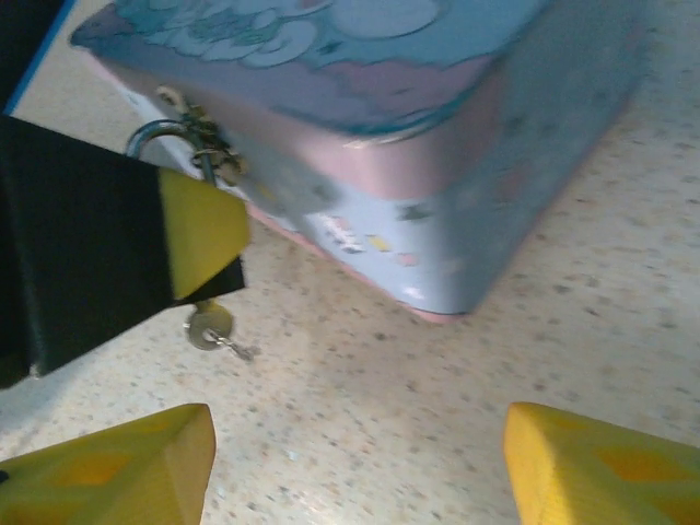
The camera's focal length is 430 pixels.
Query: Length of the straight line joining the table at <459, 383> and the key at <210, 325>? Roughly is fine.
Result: ~9 centimetres
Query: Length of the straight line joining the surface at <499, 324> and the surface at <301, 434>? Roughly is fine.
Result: ~9 centimetres
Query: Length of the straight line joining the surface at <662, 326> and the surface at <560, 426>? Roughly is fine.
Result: ~8 centimetres
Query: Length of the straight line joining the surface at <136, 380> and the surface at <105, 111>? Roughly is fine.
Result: ~26 centimetres
